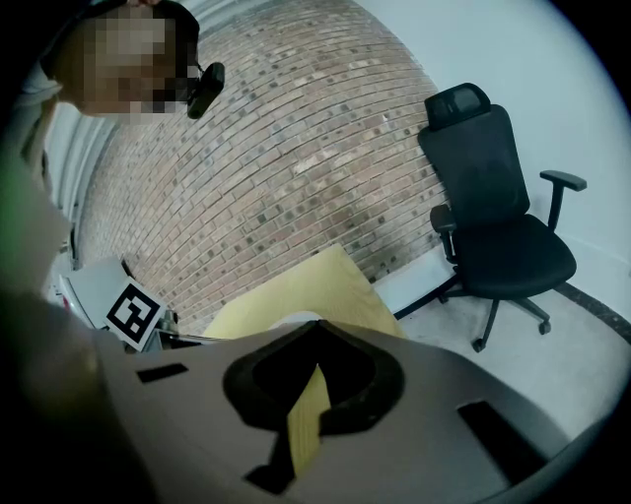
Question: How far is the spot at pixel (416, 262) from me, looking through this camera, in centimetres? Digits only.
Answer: 81.0

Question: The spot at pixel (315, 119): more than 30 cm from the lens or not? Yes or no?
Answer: yes

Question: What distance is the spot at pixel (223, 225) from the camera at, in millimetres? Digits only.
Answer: 716

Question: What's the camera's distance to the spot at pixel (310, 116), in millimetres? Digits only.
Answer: 580

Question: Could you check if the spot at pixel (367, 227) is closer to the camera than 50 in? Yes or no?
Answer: yes

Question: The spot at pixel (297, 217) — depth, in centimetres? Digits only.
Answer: 72.1

